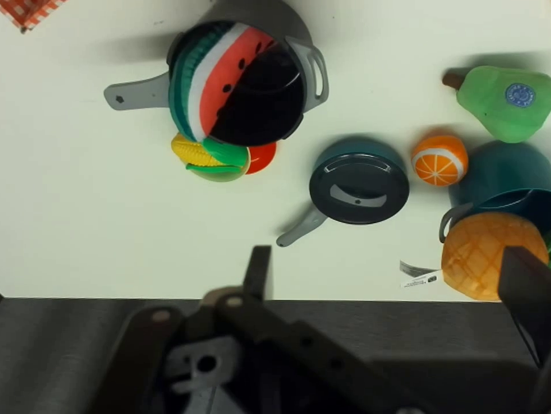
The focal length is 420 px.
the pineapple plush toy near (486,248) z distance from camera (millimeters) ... 363
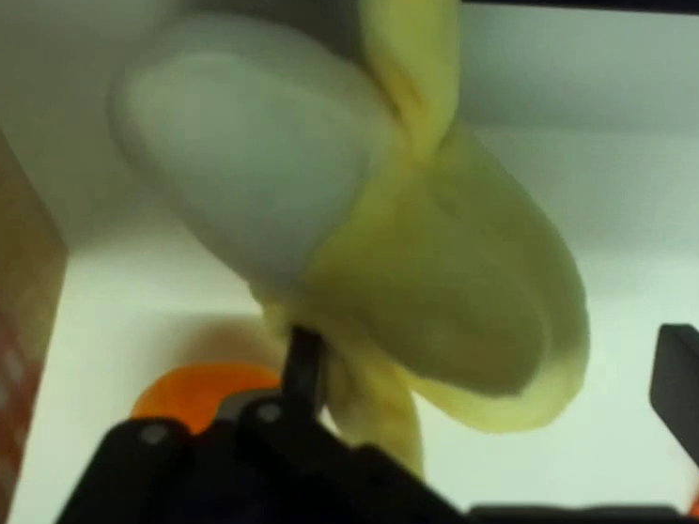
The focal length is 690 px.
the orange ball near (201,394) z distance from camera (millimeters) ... 177
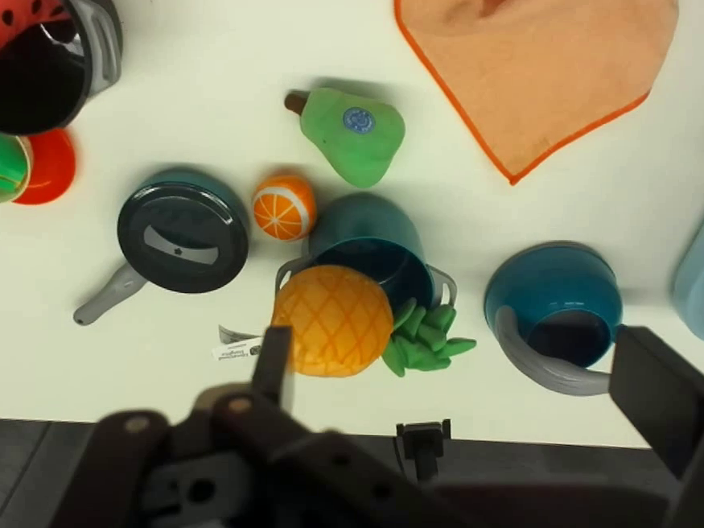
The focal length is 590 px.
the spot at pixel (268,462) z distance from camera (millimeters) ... 95
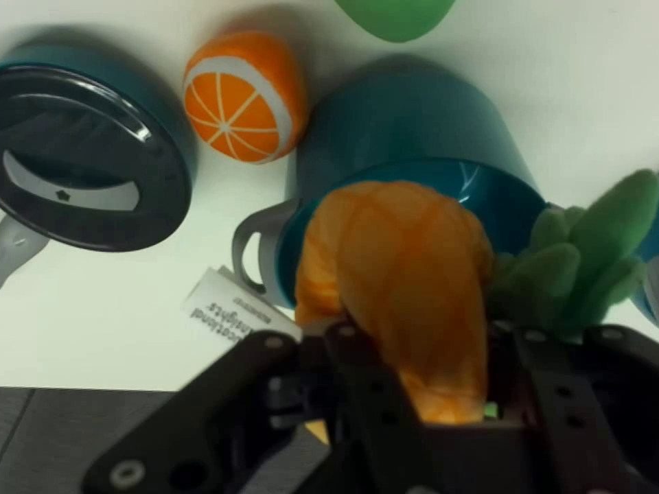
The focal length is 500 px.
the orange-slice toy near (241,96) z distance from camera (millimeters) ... 197
